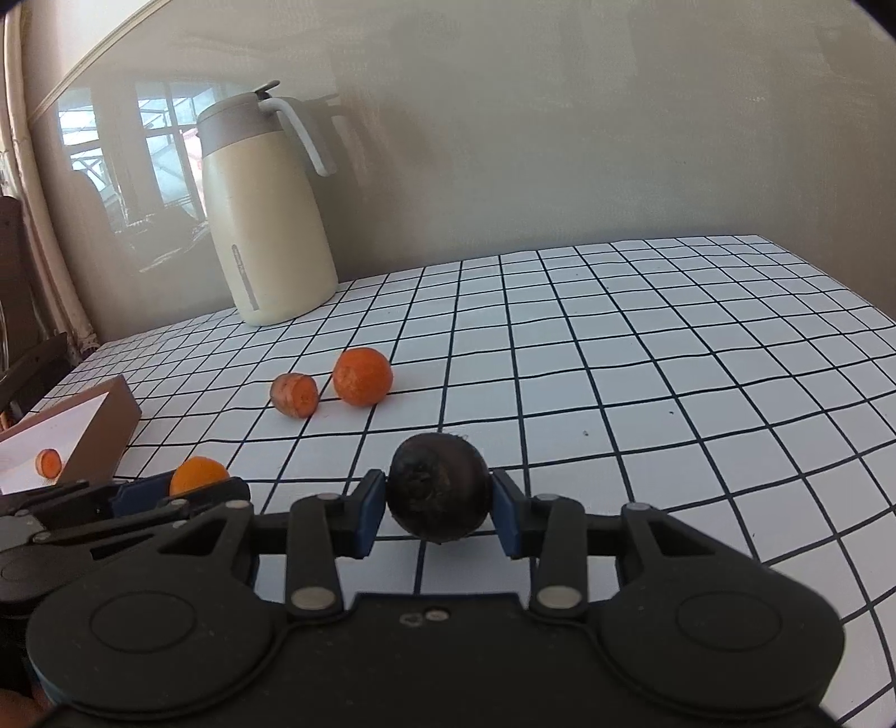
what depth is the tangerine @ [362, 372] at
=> 25.9 centimeters
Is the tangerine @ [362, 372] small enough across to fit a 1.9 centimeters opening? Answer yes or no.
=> no
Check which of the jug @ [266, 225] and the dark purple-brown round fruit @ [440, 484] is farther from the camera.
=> the jug
